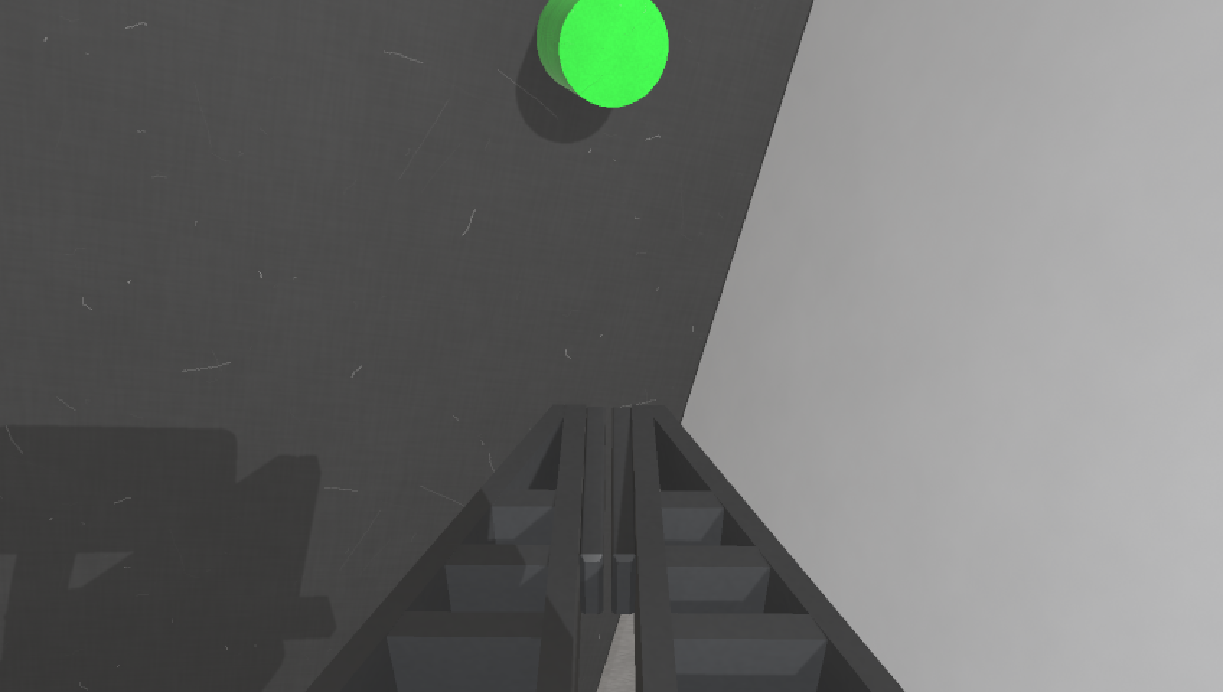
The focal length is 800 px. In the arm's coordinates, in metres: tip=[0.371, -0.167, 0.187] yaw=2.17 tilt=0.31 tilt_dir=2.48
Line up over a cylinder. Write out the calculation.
Cylinder: at (603, 48)
Where the gripper would land: (433, 121)
Error right in the picture ≈ 0.049 m
Error up in the picture ≈ 0.024 m
Picture right, in the arm's axes = (cos(yaw), sin(yaw)) = (cos(2.17), sin(2.17)) = (-0.564, 0.826)
Picture up, in the arm's axes = (-sin(yaw), cos(yaw)) = (-0.826, -0.564)
Move = error right × picture right + error up × picture up = 0.049 × (-0.564, 0.826) + 0.024 × (-0.826, -0.564) = (-0.047, 0.027) m
Target = tip + move = (0.371, -0.167) + (-0.047, 0.027) = (0.324, -0.140) m
Distance to move = √((-0.047)² + 0.027²) = 0.054 m
Lined up before the move (within 0.02 m)? 0.054 ≥ 0.02, so no
